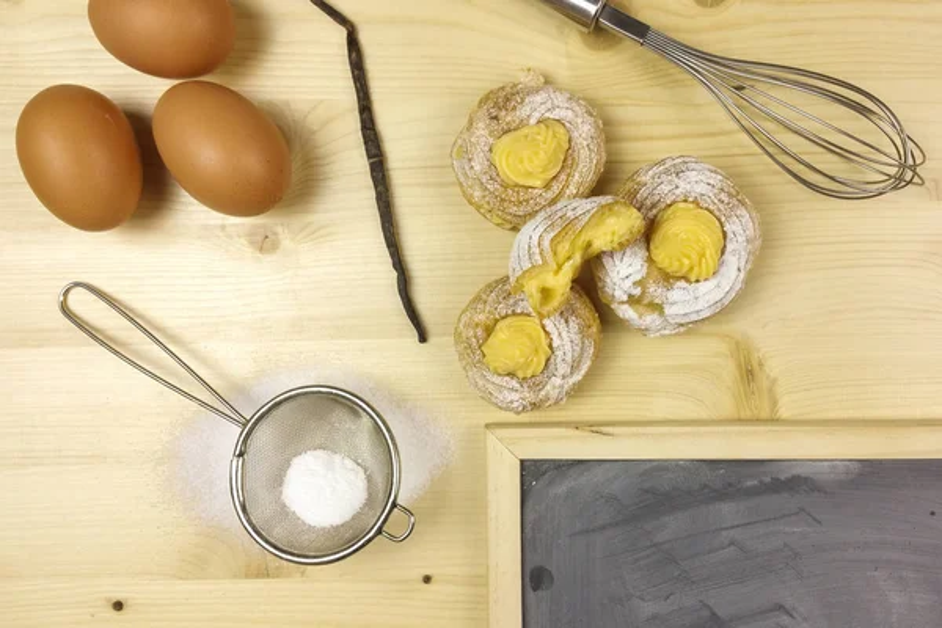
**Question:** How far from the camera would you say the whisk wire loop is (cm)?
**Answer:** ~44.1 cm.

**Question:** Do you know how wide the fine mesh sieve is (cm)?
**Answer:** ~6.3 cm.

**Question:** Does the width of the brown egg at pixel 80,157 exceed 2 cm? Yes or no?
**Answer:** Yes.

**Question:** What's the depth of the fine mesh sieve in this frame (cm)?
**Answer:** ~44.0 cm.

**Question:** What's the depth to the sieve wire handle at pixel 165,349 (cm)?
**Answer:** ~43.9 cm.

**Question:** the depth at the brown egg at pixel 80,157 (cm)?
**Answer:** ~39.9 cm.

